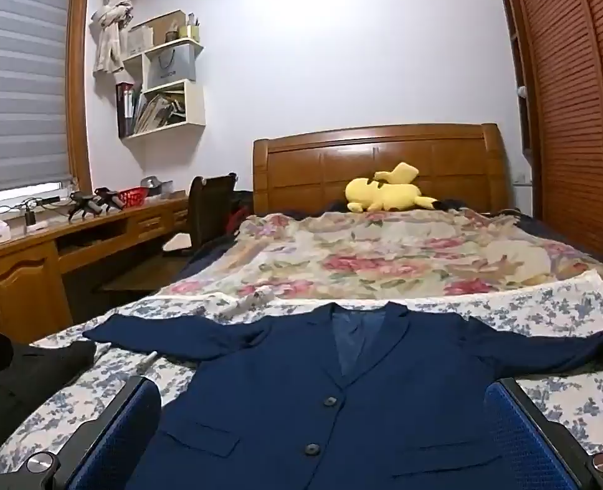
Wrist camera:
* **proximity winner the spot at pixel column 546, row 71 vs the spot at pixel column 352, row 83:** the spot at pixel column 546, row 71
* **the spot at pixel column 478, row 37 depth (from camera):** 1.83 metres
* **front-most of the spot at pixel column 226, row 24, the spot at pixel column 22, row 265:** the spot at pixel column 22, row 265
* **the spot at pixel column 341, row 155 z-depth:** 2.05 metres
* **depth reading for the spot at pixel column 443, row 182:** 1.91 metres
